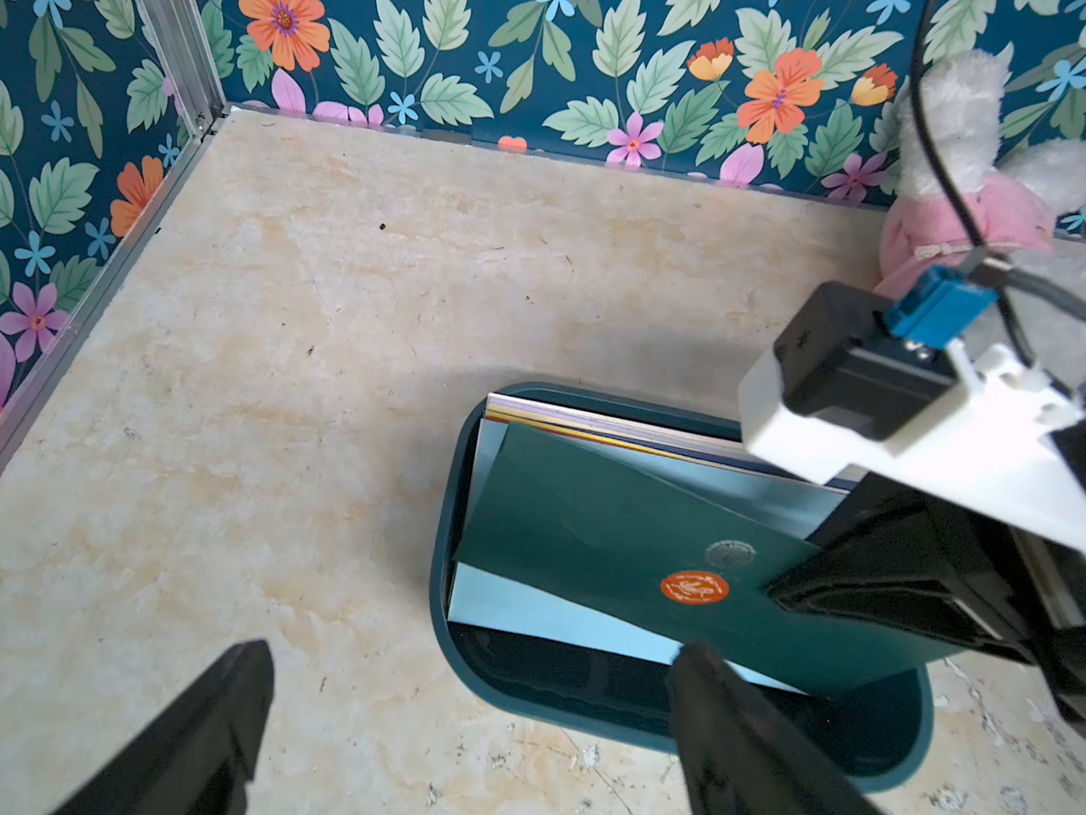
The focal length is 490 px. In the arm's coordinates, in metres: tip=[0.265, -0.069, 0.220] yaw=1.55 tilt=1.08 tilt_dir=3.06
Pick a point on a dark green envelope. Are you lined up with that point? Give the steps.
Dark green envelope: pixel (597, 544)
Where the gripper would land if lowered straight down: (441, 720)
Error right in the image ~ 0.062 m
Error up in the image ~ 0.056 m
Image right, in the arm's axes = (cos(yaw), sin(yaw)) = (cos(1.55), sin(1.55)) = (0.021, 1.000)
Image up, in the arm's axes = (-sin(yaw), cos(yaw)) = (-1.000, 0.021)
Move = error right * image right + error up * image up = 0.062 * (0.021, 1.000) + 0.056 * (-1.000, 0.021) = (-0.055, 0.063) m
New position = tip + move = (0.265, -0.069) + (-0.055, 0.063) = (0.210, -0.006) m
Distance to move = sqrt((-0.055)**2 + 0.063**2) = 0.084 m
Lined up (within 0.02 m)? 0.084 >= 0.02, so no
